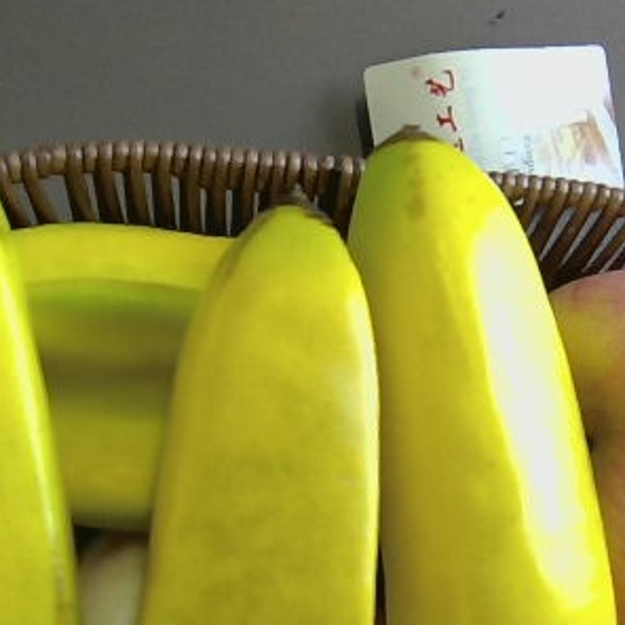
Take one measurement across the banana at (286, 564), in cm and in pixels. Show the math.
Physical size ≈ 3.6 cm
Edge pixels: (151, 545), (375, 577)
Size in pixels = sqrt((375 - 151)^2 + (577 - 545)^2) = 226 px
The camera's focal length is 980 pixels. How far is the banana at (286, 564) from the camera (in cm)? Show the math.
Distance from the camera = focal length * physical size / size in pixels = 980 * 3.6 / 226 = 15.6 cm
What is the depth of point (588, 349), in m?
0.203
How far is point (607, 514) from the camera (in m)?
0.196
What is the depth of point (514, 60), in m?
0.265
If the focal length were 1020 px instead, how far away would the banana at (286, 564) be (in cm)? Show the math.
Distance from the camera = focal length * physical size / size in pixels = 1020 * 3.6 / 226 = 16.2 cm
